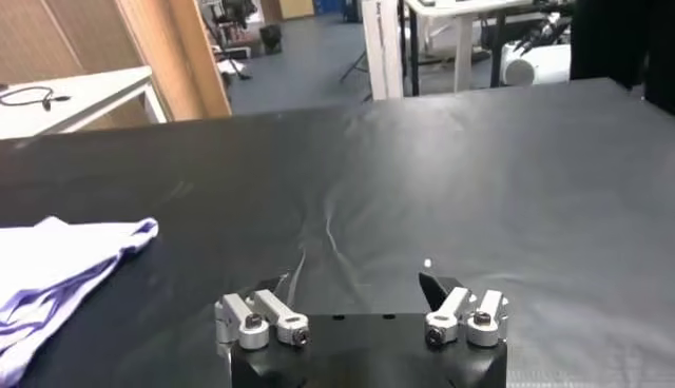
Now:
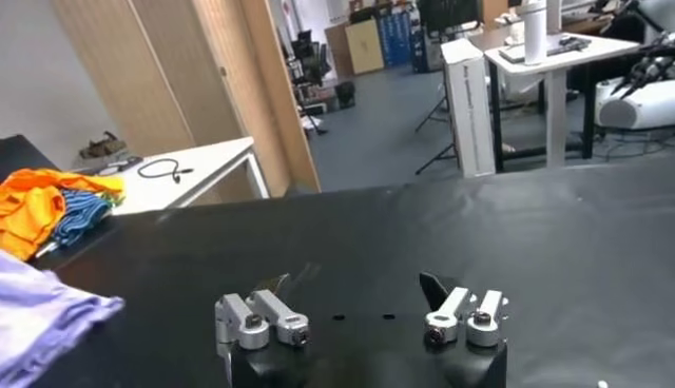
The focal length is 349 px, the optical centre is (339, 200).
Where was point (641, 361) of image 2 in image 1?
[465, 243]
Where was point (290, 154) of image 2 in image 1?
[204, 96]
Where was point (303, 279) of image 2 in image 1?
[171, 197]
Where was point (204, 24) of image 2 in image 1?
out of view
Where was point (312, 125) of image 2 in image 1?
[234, 70]
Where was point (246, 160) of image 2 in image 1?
[142, 94]
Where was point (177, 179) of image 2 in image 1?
[48, 107]
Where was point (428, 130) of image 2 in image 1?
[353, 80]
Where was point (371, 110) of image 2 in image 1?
[297, 57]
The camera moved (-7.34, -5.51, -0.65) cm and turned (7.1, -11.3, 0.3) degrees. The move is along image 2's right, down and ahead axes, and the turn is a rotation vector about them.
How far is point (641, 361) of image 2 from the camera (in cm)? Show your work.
Same point in image 1: (465, 243)
Lens distortion: small
Corrected for the turn = (465, 243) rotated by (-7.1, 11.3, -0.3) degrees = (555, 294)
Disparity in x = 555 − 641 = -86 px
Pixels from centre = 555 − 339 = 216 px
Depth = (focal length × move right − pixels from centre × move ahead) / disparity = (349 × (-7.34) − 216 × (-0.65)) / (-86) = (-2561.66 − (-140.4)) / (-86) = -2421.26 / (-86) = 28.2 cm
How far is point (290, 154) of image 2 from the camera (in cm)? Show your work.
Same point in image 1: (204, 96)
Lens distortion: small
Corrected for the turn = (204, 96) rotated by (-7.1, 11.3, -0.3) degrees = (281, 146)
Disparity in x = 281 − 290 = -9 px, too small to triangulate
Depth by eye ≈ 260.6 cm
